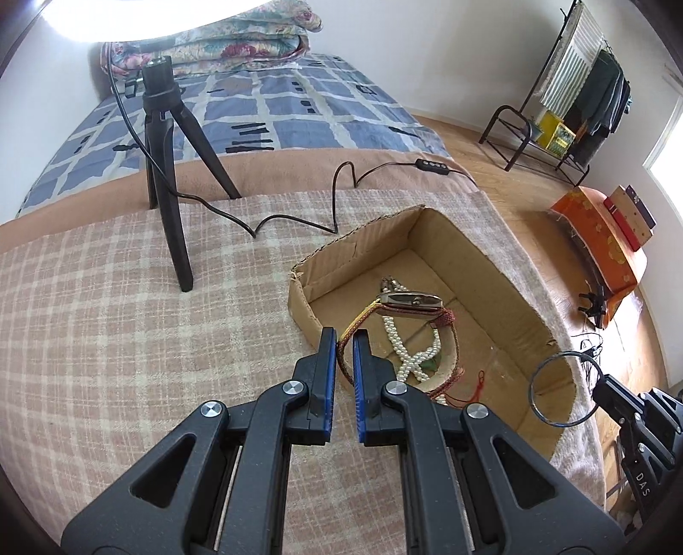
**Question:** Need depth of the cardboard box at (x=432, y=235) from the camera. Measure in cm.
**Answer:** 26cm

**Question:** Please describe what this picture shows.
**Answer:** A robotic gripper is positioned over an open container holding a watch and a string of white beads, with a tripod, a bed and a clothes rack in the room beyond.

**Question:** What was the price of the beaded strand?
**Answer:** The photo cannot show that.

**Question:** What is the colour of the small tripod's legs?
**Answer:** Black.

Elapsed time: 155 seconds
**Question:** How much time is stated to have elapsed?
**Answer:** 155 seconds.

